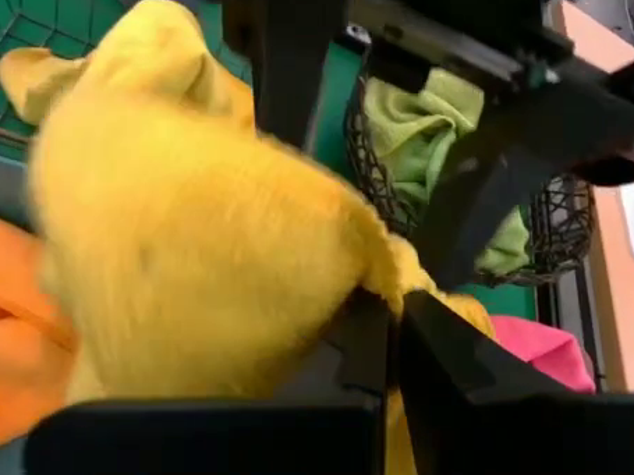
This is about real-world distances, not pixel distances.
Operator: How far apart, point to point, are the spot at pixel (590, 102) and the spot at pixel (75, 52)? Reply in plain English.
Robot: approx 45.0 cm
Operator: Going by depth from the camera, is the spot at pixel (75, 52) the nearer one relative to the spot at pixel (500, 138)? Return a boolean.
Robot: false
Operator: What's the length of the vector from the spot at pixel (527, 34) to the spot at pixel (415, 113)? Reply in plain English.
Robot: They're about 36.9 cm apart.
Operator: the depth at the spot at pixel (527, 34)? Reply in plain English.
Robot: Looks like 12.1 cm.
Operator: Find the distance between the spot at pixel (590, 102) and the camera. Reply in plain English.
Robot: Close to 11.7 cm.
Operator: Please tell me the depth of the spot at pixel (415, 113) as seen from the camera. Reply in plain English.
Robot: Roughly 47.8 cm from the viewpoint.
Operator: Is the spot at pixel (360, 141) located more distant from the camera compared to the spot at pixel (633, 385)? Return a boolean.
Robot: false
